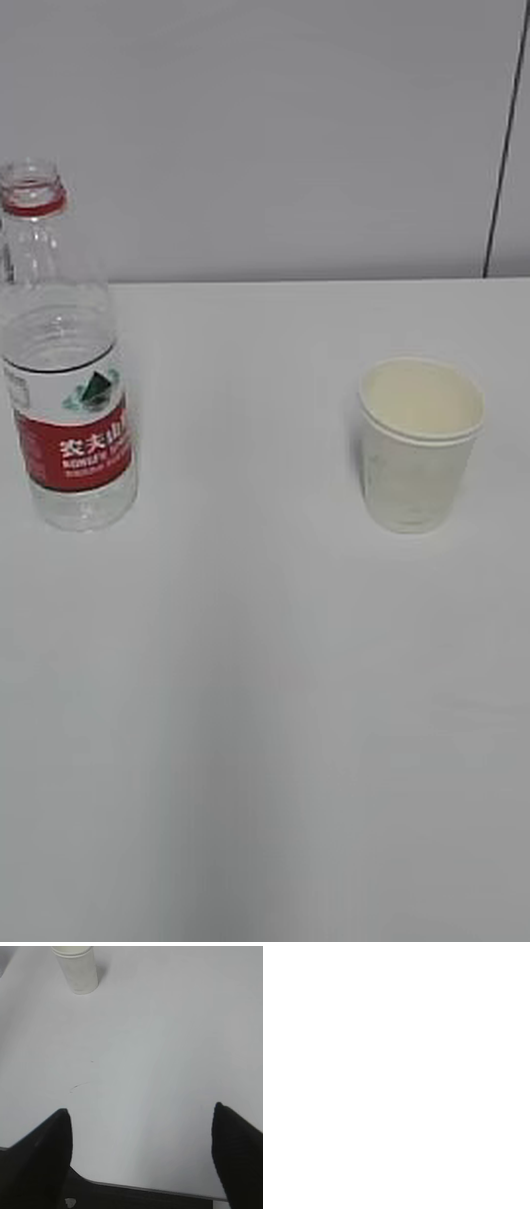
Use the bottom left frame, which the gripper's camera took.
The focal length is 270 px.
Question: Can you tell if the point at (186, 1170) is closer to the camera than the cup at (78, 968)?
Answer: yes

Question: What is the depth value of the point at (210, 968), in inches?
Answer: 19.9 in

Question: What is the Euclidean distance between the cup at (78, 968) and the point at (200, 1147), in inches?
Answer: 13.0 in

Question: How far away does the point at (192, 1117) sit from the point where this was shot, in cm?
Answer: 34.7 cm

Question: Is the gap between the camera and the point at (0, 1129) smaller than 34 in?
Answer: yes

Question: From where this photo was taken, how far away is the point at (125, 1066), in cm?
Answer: 39.8 cm

